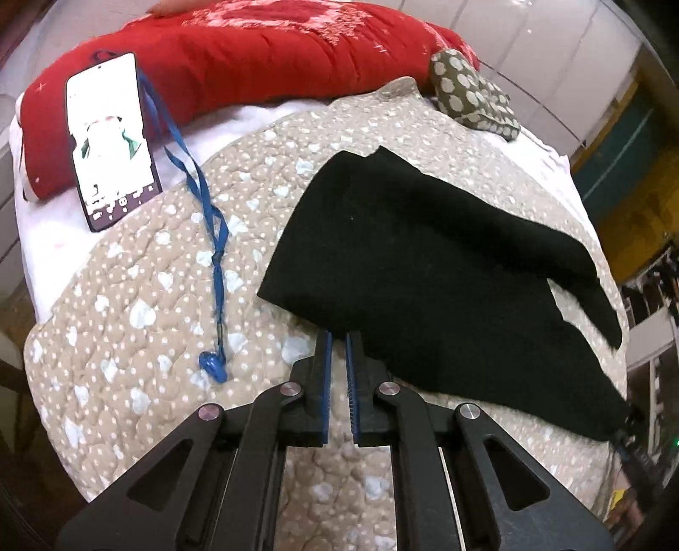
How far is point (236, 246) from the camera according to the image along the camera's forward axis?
0.573 feet

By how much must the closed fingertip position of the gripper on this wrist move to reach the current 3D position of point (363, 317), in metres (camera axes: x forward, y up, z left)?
(0.030, 0.010, -0.017)

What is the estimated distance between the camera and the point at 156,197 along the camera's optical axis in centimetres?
17.2

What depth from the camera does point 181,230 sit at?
163 mm

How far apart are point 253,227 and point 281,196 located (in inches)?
1.68

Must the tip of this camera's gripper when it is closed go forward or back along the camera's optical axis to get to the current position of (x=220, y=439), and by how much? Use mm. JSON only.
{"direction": "back", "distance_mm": 71}

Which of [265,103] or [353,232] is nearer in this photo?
[353,232]

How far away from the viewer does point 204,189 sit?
0.183m

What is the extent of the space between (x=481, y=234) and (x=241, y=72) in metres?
0.314

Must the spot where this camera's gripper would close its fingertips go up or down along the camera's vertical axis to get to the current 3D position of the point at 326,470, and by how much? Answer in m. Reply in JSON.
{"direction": "down", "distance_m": 0.071}

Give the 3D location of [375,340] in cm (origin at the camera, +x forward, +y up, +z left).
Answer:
(15.5, -3.8, -2.4)

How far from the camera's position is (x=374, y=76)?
0.369m

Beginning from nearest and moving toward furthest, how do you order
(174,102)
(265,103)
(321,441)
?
(321,441) < (174,102) < (265,103)

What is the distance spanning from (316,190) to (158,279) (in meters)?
0.139

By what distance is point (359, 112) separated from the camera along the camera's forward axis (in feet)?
1.158

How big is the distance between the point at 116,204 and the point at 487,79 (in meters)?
0.994

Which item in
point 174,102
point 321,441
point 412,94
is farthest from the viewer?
point 412,94

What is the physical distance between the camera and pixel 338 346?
158 millimetres

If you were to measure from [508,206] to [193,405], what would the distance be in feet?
1.440

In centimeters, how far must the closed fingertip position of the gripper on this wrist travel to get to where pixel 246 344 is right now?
5.2

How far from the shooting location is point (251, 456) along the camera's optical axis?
0.051m

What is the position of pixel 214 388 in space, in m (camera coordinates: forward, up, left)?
(0.121, -0.059, 0.065)

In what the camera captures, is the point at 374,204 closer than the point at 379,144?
Yes

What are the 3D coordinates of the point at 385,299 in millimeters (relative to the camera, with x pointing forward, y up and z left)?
(174, -14, -33)

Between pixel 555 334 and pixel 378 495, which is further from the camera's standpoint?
pixel 555 334

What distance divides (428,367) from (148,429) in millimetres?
173

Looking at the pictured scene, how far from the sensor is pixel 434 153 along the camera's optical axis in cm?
34.9
